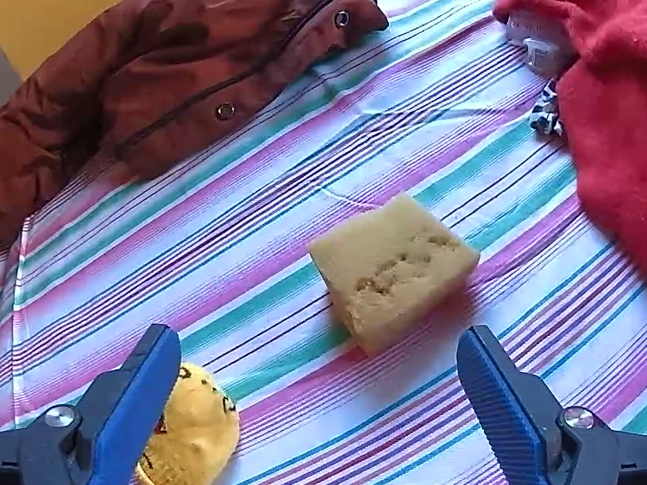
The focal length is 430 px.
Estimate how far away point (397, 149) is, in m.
0.286
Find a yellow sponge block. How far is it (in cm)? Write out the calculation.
Position in the image: (390, 260)
Edges: (348, 219), (429, 310)
Size in pixels = sqrt((429 - 348)**2 + (310 - 219)**2) = 122 px
Real size ~ 6.2 cm
Distance from the camera = focal length * real size / size in pixels = 430 * 6.2 / 122 = 21.9 cm
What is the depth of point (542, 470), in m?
0.061
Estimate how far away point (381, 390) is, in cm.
19.6
